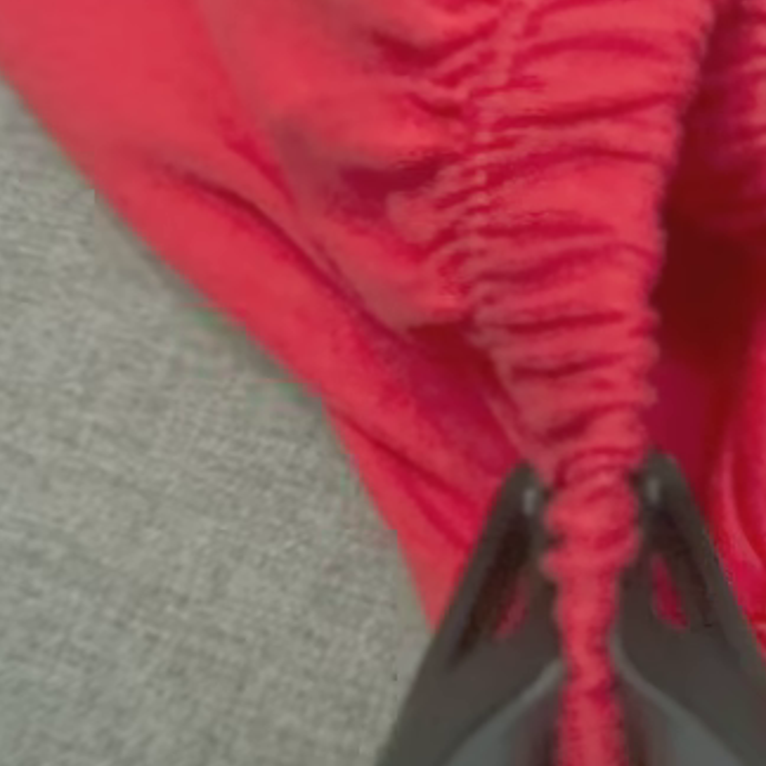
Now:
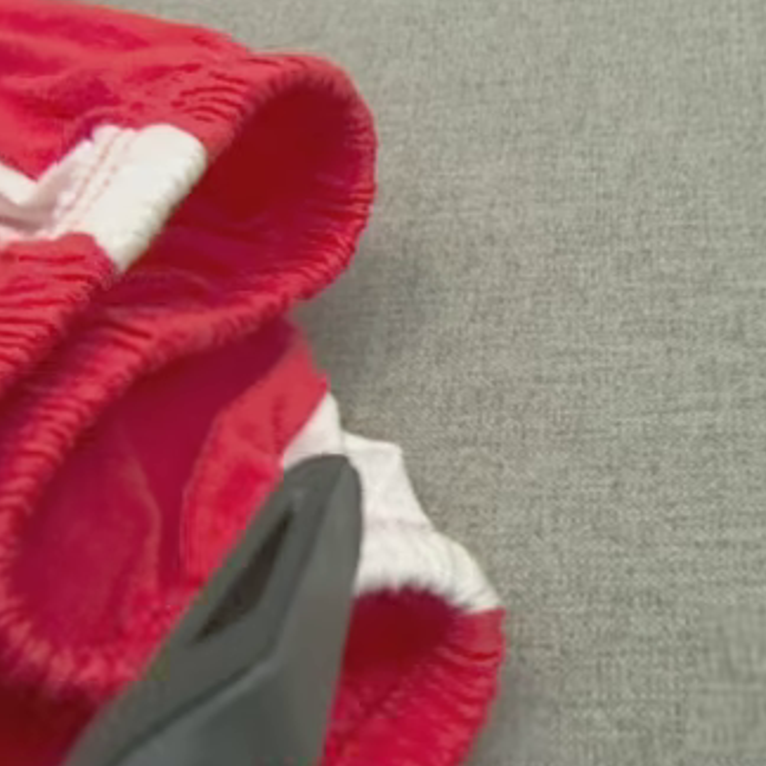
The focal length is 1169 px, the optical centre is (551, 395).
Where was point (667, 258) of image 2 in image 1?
out of view
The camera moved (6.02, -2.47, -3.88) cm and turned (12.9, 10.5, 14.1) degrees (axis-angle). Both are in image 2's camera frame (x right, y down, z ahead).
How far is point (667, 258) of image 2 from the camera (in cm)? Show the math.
In image 1: out of view, so can't triangulate
Depth ≈ 20.8 cm
